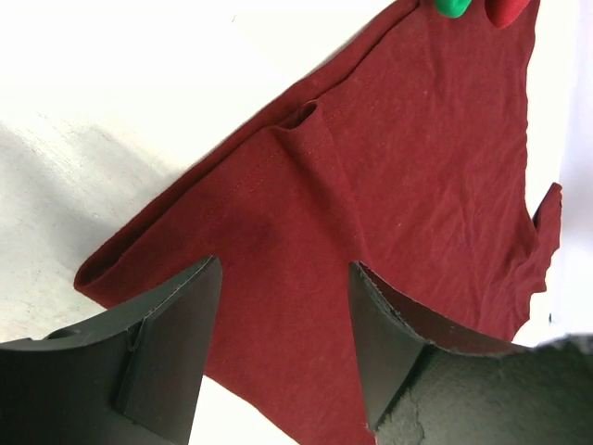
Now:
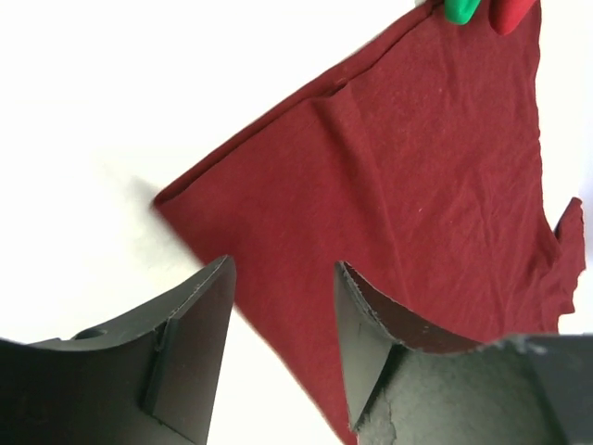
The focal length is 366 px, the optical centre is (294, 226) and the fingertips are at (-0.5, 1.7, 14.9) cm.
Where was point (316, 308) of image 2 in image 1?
[286, 344]
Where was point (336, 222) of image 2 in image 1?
[307, 255]
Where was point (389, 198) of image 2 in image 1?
[366, 218]
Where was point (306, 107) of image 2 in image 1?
[267, 135]
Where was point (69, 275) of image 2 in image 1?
out of view
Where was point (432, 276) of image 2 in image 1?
[411, 286]
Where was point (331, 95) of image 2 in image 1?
[297, 116]
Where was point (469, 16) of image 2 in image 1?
[464, 8]
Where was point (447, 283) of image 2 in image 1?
[426, 289]
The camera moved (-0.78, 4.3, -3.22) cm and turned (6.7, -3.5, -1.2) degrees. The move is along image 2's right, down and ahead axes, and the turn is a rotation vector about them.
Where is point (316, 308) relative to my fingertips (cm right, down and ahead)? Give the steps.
Same point in image 1: (286, 344)
Lens distortion: small
Corrected for the turn = (286, 344) rotated by (-6.7, 3.5, 1.2) degrees = (305, 393)
Disparity in y = 393 - 308 = 85 px
Pixels from centre = 393 - 226 = 167 px
Depth = (focal length * move down - pixels from centre * move ahead) / disparity = (366 * 4.3 - 167 * (-3.22)) / 85 = (1573.8 - (-537.74)) / 85 = 2111.54 / 85 = 24.8 cm
Right of the camera = (x - centre x) * depth / focal length = (316 - 294) * 24.8 / 366 = 1.5 cm
Down from the camera = (y - centre y) * depth / focal length = (308 - 226) * 24.8 / 366 = 5.6 cm
From the fingertips = (right, down, depth) - fingertips = (1.5, 5.6, 24.8) - (-0.5, 1.7, 14.9) = (2.0, 3.9, 9.9) cm
Between the fingers? no
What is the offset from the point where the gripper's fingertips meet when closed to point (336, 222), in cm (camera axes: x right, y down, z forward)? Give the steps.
Same point in image 1: (307, 255)
Lens distortion: small
Corrected for the turn = (307, 255) rotated by (-6.7, 3.5, 1.2) degrees = (329, 299)
Disparity in y = 299 - 222 = 77 px
Pixels from centre = 299 - 226 = 73 px
Depth = (focal length * move down - pixels from centre * move ahead) / disparity = (366 * 4.3 - 73 * (-3.22)) / 77 = (1573.8 - (-235.06)) / 77 = 1808.86 / 77 = 23.5 cm
Right of the camera = (x - centre x) * depth / focal length = (336 - 294) * 23.5 / 366 = 2.7 cm
Down from the camera = (y - centre y) * depth / focal length = (222 - 226) * 23.5 / 366 = -0.3 cm
From the fingertips = (right, down, depth) - fingertips = (2.7, -0.3, 23.5) - (-0.5, 1.7, 14.9) = (3.2, -2.0, 8.6) cm
Between the fingers? no
